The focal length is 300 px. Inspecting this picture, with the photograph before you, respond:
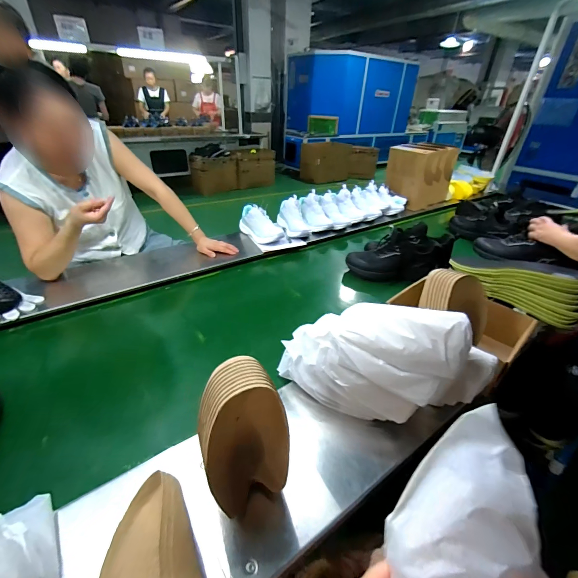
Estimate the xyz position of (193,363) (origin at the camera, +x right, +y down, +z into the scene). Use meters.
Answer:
(-0.222, 0.173, 0.698)

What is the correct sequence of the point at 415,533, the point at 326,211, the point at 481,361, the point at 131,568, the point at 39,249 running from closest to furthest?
the point at 415,533
the point at 131,568
the point at 481,361
the point at 39,249
the point at 326,211

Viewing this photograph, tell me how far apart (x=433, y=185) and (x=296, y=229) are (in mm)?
867

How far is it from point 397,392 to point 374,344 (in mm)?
89

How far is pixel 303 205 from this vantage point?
1305 millimetres

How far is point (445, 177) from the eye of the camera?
5.380ft

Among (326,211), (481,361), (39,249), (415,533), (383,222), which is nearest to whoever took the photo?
(415,533)

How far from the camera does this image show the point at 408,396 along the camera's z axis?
0.501 meters

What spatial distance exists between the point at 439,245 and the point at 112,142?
1093 mm

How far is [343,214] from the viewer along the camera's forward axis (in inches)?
52.74

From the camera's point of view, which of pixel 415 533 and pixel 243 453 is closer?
pixel 415 533

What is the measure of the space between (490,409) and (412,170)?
145.2 cm

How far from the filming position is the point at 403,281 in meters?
1.000

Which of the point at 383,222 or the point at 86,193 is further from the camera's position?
the point at 383,222

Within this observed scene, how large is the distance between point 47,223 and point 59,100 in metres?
0.332

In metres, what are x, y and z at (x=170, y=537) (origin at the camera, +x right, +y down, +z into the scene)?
(-0.130, 0.273, 0.330)

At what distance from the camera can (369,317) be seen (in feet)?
1.775

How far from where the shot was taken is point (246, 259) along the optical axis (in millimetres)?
1066

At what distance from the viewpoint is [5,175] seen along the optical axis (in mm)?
786

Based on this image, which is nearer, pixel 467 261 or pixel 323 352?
pixel 323 352

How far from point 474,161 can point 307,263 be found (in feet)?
5.595

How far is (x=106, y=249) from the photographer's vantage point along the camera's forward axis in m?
1.062

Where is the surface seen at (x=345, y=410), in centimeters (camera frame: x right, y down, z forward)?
(10.4, 22.4, 55.1)
